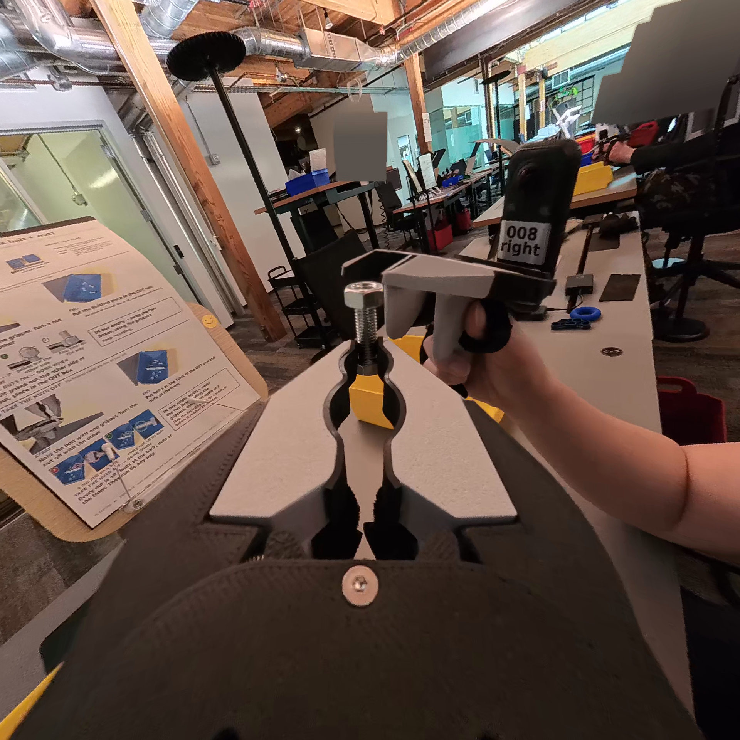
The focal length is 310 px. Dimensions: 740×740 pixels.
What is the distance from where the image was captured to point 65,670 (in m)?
0.045

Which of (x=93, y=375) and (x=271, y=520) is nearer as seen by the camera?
(x=271, y=520)

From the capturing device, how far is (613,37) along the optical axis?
462.8 centimetres

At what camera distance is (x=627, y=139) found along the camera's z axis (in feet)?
5.714

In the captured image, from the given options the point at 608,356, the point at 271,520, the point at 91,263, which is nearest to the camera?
the point at 271,520

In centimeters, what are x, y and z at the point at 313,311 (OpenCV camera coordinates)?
(-42.3, -44.0, 232.4)

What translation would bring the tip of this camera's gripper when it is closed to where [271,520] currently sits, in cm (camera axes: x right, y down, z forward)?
(-2.0, 4.5, -8.9)

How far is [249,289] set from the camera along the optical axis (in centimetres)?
309.5

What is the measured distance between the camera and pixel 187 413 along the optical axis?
502mm

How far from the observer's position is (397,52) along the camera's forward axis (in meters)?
4.959

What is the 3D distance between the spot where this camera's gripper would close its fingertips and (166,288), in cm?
51.9

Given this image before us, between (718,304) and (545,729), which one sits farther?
(718,304)

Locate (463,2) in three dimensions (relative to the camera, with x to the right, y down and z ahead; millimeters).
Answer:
(1277, -5040, 4258)

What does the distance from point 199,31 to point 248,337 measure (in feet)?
11.732

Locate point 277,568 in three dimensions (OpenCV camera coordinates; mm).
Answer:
(-16, 33, 52)

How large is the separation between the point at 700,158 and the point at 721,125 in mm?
214

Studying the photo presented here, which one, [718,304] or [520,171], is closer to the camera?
[520,171]

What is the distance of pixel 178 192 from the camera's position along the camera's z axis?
4089 mm

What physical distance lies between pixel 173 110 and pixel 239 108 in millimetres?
3182

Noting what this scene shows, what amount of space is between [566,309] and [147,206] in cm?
435.7

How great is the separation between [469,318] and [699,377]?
186.0cm

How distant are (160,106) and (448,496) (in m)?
3.477

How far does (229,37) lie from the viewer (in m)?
1.493

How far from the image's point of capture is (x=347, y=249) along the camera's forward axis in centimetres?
131.4

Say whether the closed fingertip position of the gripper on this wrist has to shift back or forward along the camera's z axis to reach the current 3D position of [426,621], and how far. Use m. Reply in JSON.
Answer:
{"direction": "back", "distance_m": 0.107}

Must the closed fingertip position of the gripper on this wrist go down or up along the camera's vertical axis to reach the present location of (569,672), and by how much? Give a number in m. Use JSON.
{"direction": "down", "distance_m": 0.055}

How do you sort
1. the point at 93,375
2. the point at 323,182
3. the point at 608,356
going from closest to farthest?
the point at 93,375
the point at 608,356
the point at 323,182
